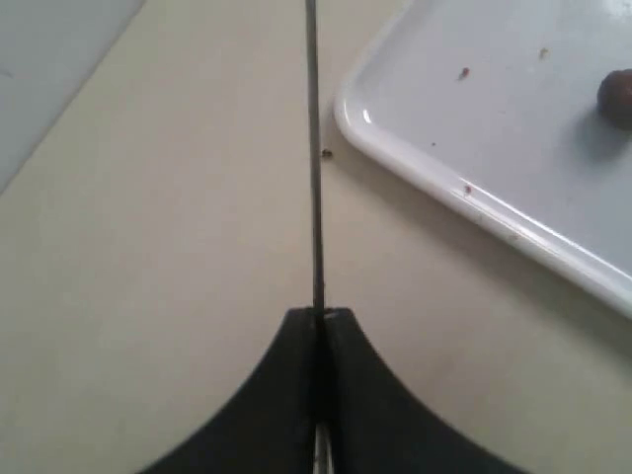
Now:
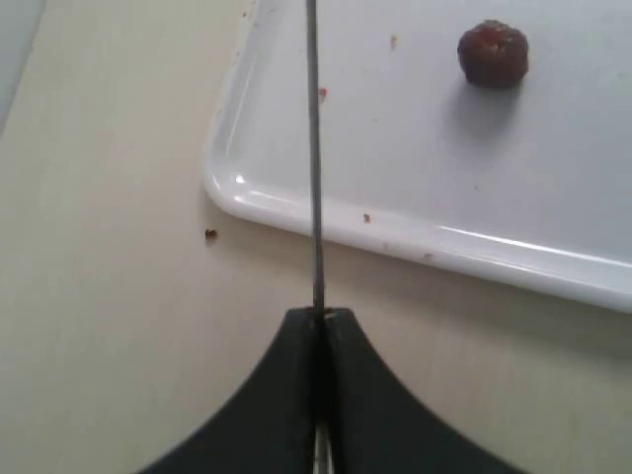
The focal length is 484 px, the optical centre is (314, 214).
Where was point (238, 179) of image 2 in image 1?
[366, 116]
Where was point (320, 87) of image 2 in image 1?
[464, 65]
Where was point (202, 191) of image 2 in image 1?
[331, 113]
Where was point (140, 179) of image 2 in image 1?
[274, 82]
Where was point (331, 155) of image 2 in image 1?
[455, 127]
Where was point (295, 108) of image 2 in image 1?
[437, 75]
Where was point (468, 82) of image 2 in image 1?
[598, 113]
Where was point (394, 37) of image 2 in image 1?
[545, 49]
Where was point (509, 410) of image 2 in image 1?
[530, 376]
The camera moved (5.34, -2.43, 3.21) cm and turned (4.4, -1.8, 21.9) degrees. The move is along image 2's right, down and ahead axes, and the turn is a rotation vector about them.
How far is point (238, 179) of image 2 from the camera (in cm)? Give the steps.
Same point in image 1: (366, 116)
Lens distortion: small
Corrected for the turn = (366, 116) rotated by (-4.4, 1.8, -21.9) degrees = (347, 138)
Disparity in x = 347 - 238 = 109 px
Pixels from centre = 347 - 314 = 33 px
Depth = (focal length * move right - pixels from centre * move ahead) / disparity = (484 * 5.34 - 33 * 3.21) / 109 = (2584.56 - 105.93) / 109 = 2478.63 / 109 = 22.7 cm
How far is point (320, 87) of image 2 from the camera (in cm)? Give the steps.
Same point in image 1: (464, 65)
Lens distortion: small
Corrected for the turn = (464, 65) rotated by (-4.4, 1.8, -21.9) degrees = (418, 56)
Disparity in x = 418 - 320 = 98 px
Pixels from centre = 418 - 314 = 104 px
Depth = (focal length * move right - pixels from centre * move ahead) / disparity = (484 * 5.34 - 104 * 3.21) / 98 = (2584.56 - 333.84) / 98 = 2250.72 / 98 = 23.0 cm
